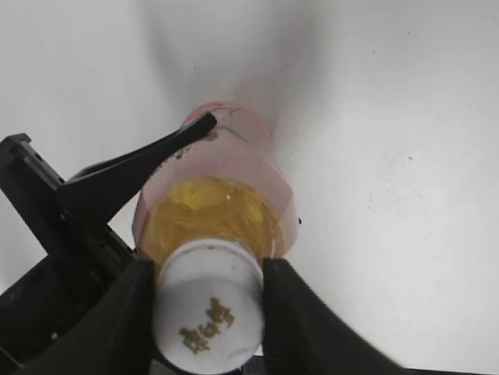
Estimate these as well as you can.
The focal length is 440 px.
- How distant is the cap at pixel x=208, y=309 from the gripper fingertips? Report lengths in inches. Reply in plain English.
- The gap from the gripper tips to the cap at pixel x=208, y=309 is around 0.4 in.
